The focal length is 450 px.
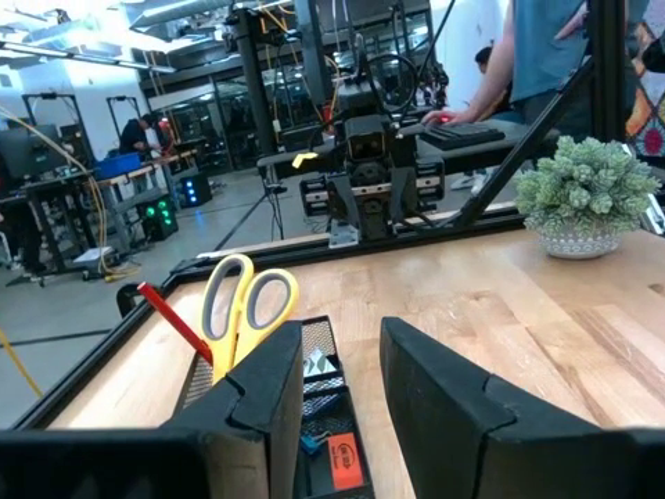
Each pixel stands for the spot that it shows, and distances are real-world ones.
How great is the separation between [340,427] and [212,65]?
5.452 meters

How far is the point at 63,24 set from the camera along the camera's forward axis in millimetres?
4487

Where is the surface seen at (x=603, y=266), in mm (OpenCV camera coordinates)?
(320, 21, 556)

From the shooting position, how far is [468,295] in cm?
54.7

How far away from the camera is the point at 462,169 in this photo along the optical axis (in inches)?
47.52

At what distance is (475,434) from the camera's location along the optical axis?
0.202 ft

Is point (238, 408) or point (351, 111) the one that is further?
point (351, 111)

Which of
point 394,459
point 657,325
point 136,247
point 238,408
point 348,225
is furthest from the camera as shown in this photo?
point 136,247

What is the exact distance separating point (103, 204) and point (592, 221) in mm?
4411

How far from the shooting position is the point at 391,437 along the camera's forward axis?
0.345 metres

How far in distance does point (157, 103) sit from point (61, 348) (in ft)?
11.615

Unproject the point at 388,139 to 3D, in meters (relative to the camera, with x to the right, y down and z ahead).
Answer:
(0.070, -0.141, 0.582)

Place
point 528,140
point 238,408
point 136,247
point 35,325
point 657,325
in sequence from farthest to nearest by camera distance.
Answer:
point 136,247
point 35,325
point 528,140
point 657,325
point 238,408

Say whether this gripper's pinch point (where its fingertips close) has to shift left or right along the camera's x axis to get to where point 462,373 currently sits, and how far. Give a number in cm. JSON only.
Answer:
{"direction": "right", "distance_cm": 2.1}

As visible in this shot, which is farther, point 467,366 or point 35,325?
point 35,325

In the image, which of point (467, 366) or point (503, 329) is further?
point (503, 329)

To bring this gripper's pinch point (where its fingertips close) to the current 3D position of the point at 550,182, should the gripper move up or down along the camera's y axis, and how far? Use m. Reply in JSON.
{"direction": "up", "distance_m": 0.099}

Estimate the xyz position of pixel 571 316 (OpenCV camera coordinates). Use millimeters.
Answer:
(237, 67, 464)

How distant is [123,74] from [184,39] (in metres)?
0.829

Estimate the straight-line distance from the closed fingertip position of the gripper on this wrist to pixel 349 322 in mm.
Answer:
434

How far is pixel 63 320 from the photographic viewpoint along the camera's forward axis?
9.933 ft

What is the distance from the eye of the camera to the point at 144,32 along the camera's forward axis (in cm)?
484.8

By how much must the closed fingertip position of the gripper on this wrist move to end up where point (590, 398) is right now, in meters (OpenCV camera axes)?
(0.193, 0.092, 0.241)

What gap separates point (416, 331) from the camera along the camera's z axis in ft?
0.319

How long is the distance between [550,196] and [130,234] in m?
4.582

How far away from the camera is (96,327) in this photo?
278.2cm

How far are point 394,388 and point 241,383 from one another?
3.6 centimetres
